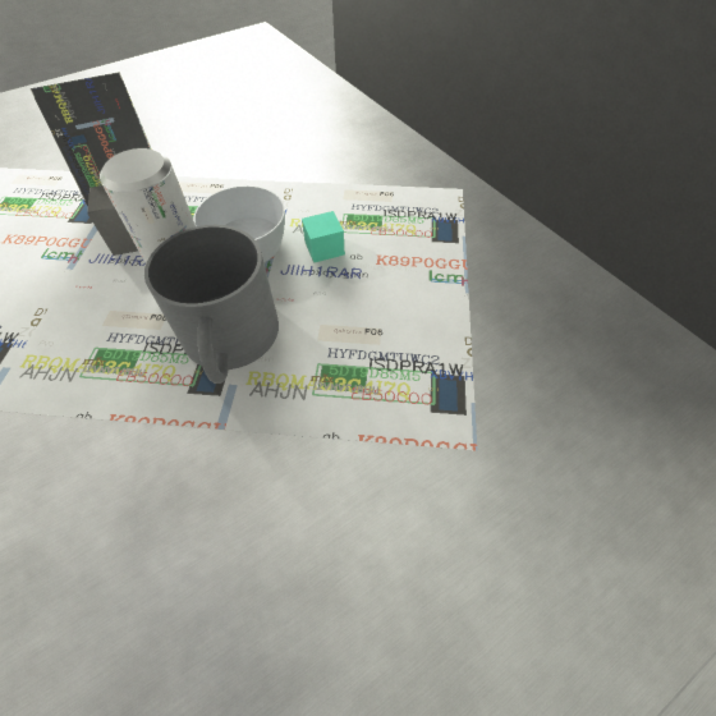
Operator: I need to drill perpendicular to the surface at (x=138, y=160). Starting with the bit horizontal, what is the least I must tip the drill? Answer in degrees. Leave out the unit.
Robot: 90
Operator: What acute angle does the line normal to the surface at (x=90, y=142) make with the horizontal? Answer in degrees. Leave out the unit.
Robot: 24
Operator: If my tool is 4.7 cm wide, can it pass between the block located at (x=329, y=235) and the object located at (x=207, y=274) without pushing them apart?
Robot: yes
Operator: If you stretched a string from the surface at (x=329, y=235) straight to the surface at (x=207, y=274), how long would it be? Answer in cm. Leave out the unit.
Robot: 12.3
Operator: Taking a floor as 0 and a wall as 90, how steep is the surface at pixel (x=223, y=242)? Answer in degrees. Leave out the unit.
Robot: 90
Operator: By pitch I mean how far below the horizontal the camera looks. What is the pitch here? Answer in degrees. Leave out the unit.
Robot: 56
